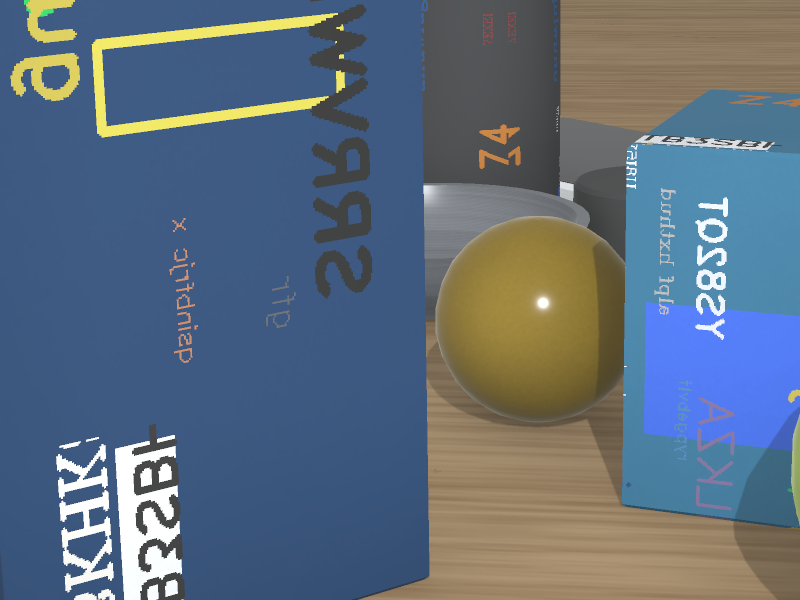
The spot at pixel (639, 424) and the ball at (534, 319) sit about 0.04 meters from each other.
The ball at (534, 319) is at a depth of 0.39 meters.
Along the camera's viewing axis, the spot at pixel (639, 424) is 0.36 meters out.
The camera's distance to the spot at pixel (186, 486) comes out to 0.30 meters.
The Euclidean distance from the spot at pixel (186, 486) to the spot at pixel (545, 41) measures 0.27 meters.
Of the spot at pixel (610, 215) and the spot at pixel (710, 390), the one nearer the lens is the spot at pixel (710, 390).
